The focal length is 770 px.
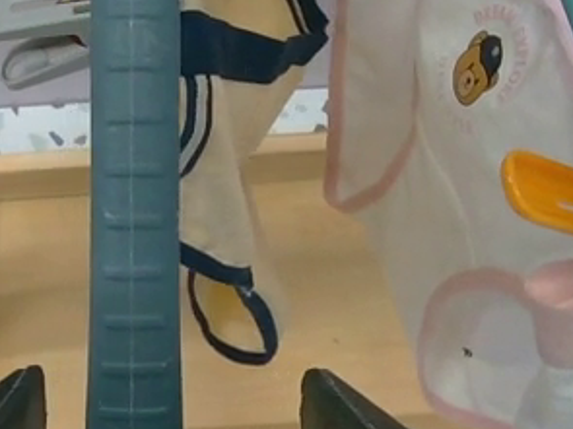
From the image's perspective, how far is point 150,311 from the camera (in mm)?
119

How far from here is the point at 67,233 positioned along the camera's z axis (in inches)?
22.62

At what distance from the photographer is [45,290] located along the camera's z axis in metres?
0.56

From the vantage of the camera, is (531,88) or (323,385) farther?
(531,88)

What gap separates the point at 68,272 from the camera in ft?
1.84

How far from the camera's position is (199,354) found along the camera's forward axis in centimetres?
54.7

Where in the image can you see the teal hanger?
(131, 206)

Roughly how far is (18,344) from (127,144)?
0.46m

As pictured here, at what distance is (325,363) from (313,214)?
0.383ft

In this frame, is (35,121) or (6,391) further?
(35,121)

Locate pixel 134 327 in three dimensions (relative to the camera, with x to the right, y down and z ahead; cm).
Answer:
(-2.4, 1.8, 11.8)

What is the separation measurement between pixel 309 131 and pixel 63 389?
0.28 metres

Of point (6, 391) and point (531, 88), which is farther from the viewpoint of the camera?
point (531, 88)

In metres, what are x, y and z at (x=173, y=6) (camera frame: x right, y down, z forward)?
(-0.019, -0.035, 0.131)

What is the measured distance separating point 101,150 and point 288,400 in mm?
441

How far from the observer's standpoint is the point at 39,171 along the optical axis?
0.55 meters

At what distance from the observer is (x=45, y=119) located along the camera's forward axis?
0.62 meters

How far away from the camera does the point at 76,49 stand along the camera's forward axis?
18.3 centimetres
